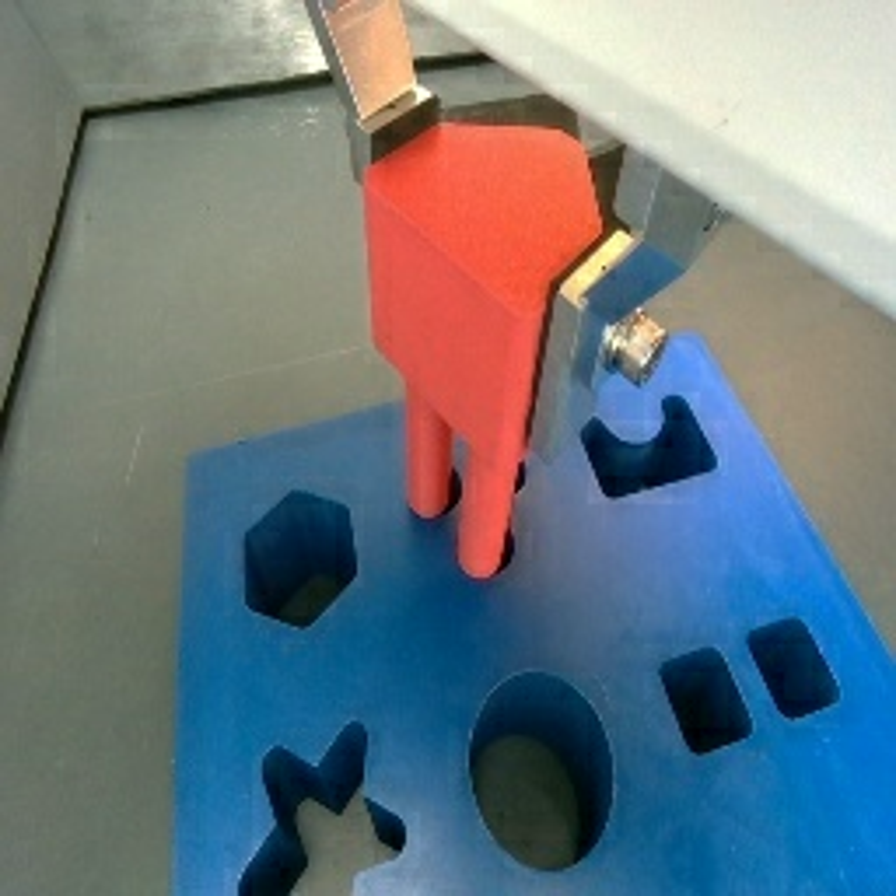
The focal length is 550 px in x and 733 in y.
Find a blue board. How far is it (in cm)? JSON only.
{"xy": [715, 701], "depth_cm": 18.7}
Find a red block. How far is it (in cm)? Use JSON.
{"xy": [470, 229], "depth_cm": 13.0}
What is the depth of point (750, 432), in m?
0.226
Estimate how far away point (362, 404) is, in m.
0.300
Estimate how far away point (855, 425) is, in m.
0.294
